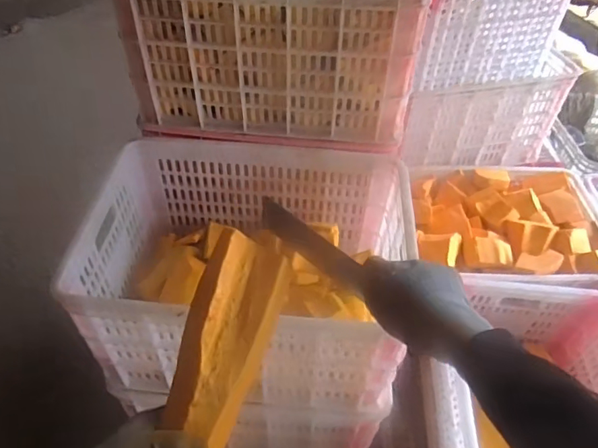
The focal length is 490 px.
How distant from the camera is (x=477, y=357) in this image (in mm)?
417

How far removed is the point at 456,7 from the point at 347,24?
404mm

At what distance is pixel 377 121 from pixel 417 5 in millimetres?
207

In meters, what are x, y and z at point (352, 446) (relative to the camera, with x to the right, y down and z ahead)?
(0.105, 0.439, 0.991)

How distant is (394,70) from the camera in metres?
0.77

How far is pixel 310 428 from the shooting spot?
89.3 cm

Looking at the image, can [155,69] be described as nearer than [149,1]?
No

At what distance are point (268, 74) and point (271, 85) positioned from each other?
2.2 centimetres

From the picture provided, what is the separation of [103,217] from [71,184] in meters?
1.31

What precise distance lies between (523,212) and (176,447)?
103.3 cm

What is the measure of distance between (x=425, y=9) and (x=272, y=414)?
71.0cm

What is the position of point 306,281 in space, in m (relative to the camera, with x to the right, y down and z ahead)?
(0.012, 0.100, 0.870)

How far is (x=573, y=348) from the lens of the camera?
1.18 metres

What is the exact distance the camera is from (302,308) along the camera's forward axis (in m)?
0.89

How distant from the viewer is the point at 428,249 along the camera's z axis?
43.74 inches

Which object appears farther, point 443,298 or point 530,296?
point 530,296

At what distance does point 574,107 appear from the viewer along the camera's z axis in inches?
61.57

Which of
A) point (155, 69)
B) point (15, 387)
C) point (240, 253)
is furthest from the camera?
point (15, 387)

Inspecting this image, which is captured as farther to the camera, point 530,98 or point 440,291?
point 530,98

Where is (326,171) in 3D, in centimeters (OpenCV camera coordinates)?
(4.9, -9.5, 88.8)

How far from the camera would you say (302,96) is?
2.725 feet

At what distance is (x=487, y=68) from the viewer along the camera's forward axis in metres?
1.14

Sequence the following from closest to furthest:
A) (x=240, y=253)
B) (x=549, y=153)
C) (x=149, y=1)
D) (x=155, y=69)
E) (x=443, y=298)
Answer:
(x=443, y=298) → (x=240, y=253) → (x=149, y=1) → (x=155, y=69) → (x=549, y=153)
